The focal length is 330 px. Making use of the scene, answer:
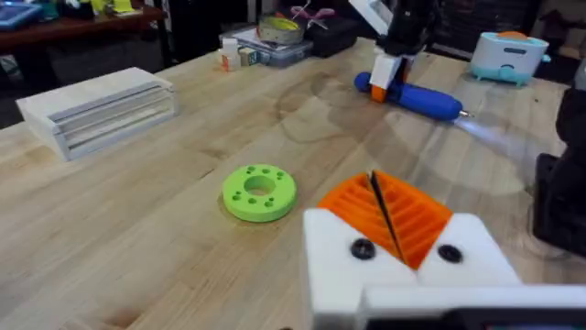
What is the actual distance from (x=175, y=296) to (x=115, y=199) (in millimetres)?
160

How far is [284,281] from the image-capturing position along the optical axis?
321 millimetres

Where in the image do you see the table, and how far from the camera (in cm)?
[137,228], 36.2 cm

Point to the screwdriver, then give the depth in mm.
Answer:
(411,94), 598 mm

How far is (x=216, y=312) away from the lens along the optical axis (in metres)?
0.293

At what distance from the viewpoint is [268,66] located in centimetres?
75.4

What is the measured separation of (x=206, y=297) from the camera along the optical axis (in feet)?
0.996

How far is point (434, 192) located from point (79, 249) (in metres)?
0.418

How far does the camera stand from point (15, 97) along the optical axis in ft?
7.255

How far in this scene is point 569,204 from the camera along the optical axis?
394 millimetres

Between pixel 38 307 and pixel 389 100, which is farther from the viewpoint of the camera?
pixel 389 100

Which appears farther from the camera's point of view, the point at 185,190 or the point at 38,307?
the point at 185,190

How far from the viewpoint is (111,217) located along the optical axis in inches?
14.70

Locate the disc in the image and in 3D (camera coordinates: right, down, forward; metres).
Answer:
[258,192], at (-0.040, 0.030, 0.415)

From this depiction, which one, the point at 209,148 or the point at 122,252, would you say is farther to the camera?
the point at 209,148

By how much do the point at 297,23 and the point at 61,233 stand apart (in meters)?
0.677

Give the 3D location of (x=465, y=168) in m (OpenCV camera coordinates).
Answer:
(0.256, 0.000, 0.487)

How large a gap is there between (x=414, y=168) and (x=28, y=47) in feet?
4.618

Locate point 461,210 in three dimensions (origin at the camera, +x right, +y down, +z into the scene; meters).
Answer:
(0.212, 0.052, 0.415)

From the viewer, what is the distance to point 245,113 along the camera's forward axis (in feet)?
1.902
